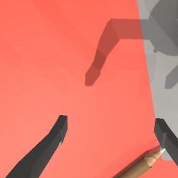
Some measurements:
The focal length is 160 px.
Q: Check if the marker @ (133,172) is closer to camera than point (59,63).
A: no
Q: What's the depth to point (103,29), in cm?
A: Depth: 18.0 cm.
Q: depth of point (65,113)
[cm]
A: Depth: 22.3 cm.
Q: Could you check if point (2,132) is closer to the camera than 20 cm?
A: no
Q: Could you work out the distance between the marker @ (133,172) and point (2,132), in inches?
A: Best guess: 7.2 in.
